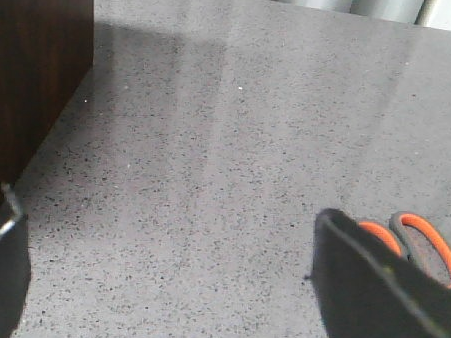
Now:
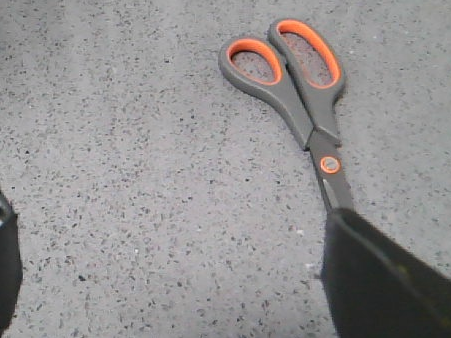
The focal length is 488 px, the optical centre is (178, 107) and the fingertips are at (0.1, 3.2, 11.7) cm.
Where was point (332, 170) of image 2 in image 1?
out of view
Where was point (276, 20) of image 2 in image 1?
[398, 211]
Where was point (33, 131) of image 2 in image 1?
[169, 260]
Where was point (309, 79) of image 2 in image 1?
[429, 274]
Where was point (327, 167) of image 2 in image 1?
out of view
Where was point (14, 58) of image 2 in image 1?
[161, 192]
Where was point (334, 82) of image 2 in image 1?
out of view
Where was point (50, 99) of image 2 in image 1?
[186, 234]
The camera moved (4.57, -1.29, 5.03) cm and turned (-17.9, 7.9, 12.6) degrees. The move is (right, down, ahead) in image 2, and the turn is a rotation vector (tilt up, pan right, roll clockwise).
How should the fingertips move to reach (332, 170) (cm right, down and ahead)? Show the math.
Match in image 1: out of view, so can't triangulate
Depth by eye ≈ 27.9 cm
Right of the camera = (x - centre x) * depth / focal length = (332 - 178) * 27.9 / 488 = 8.8 cm
Down from the camera = (y - centre y) * depth / focal length = (170 - 107) * 27.9 / 488 = 3.6 cm
Offset = (right, down, depth) - fingertips = (8.8, 3.6, 27.9) - (0.1, 3.2, 11.7) = (8.7, 0.4, 16.2) cm
If I closed now, would that point be between the fingertips? no
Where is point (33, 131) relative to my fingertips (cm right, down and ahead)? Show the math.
Match in image 1: (169, 260)
Lens distortion: small
With the camera's turn undone = (169, 260) rotated by (17.9, -7.9, -12.6) degrees = (119, 110)
Shift in x = 119 - 33 = 86 px
Pixels from centre = 119 - 178 = -59 px
Depth = (focal length * move right - pixels from centre * move ahead) / shift = (488 * 4.57 - (-59) * 5.03) / 86 = (2230.16 - (-296.77)) / 86 = 2526.93 / 86 = 29.4 cm
Right of the camera = (x - centre x) * depth / focal length = (33 - 178) * 29.4 / 488 = -8.7 cm
Down from the camera = (y - centre y) * depth / focal length = (131 - 107) * 29.4 / 488 = 1.4 cm
Offset = (right, down, depth) - fingertips = (-8.7, 1.4, 29.4) - (0.1, 3.2, 11.7) = (-8.8, -1.8, 17.7) cm
If I closed now, would that point be between the fingertips? no
